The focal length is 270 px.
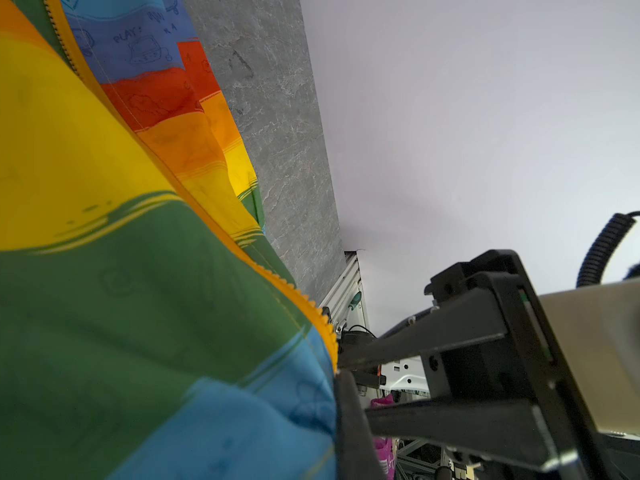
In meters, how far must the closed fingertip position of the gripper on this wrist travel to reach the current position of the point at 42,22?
0.297

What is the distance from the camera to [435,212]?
24.77 inches

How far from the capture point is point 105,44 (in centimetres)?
22.7

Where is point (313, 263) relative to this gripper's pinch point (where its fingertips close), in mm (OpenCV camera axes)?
(-13, -5, 451)

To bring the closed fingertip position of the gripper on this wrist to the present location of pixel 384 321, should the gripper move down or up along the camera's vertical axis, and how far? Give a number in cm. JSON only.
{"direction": "down", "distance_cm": 17.6}

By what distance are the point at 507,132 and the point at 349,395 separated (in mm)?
617

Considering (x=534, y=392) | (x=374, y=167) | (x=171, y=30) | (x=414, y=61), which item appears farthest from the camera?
(x=374, y=167)

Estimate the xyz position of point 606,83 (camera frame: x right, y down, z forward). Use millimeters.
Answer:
(483, -247, 442)

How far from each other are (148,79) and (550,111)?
0.630 metres

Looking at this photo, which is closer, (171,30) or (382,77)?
(171,30)

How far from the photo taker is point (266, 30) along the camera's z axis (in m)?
0.437

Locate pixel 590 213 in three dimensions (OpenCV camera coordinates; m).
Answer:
(0.529, -0.049, 0.517)

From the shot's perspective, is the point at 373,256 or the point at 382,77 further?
the point at 373,256

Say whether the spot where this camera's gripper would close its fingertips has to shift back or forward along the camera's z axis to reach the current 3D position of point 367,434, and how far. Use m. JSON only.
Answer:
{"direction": "back", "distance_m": 0.031}

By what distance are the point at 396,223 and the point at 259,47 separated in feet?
1.479

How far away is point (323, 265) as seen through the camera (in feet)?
1.921

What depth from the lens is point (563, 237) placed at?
55.0cm

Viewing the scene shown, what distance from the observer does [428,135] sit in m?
0.571

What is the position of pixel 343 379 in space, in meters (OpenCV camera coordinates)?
(0.008, 0.041, 0.086)

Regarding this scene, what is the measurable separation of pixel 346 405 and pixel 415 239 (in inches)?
25.30

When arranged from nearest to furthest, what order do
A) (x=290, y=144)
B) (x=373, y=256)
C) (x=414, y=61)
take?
(x=290, y=144) → (x=414, y=61) → (x=373, y=256)

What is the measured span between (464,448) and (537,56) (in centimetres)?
61.6

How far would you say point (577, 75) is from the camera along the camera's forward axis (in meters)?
0.452

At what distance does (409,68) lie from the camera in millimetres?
540

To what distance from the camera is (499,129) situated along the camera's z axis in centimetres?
52.2

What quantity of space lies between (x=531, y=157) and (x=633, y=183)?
167 mm

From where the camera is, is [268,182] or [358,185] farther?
[358,185]
